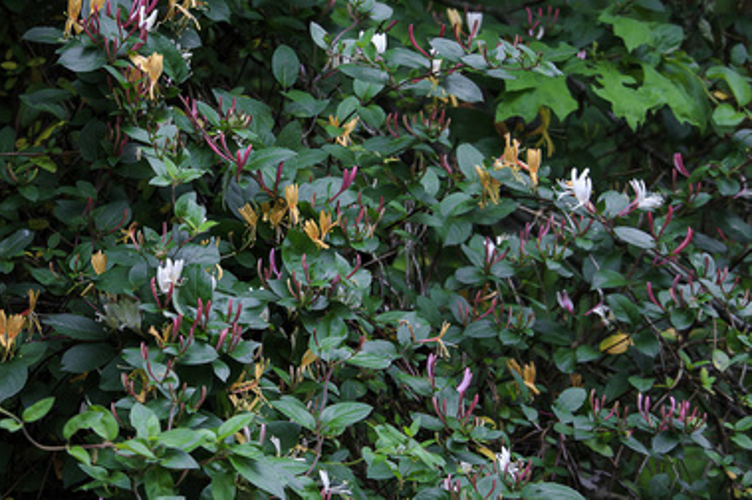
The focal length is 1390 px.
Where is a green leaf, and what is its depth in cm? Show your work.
Position in the image: (536, 96)
Endpoints: (499, 106), (570, 94)
Size in pixels = sqrt((570 - 499)^2 + (106 - 94)^2) = 72 px
Physical size ≈ 8.0 cm
Distance from the camera = focal length * physical size / size in pixels = 1390 * 8.0 / 72 = 154.4 cm
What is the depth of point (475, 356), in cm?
138.9
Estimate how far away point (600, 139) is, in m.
1.72
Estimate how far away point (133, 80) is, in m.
1.17
